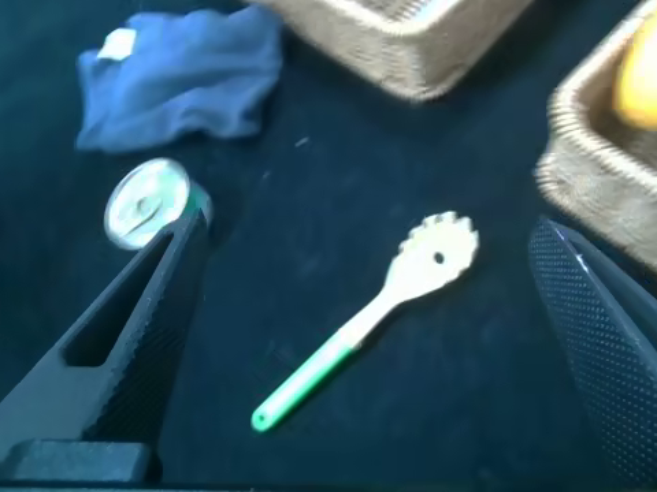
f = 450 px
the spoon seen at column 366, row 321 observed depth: 0.268m
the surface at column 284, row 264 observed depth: 0.306m
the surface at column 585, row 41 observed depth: 0.293m
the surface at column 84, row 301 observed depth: 0.350m
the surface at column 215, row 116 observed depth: 0.352m
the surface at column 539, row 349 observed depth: 0.240m
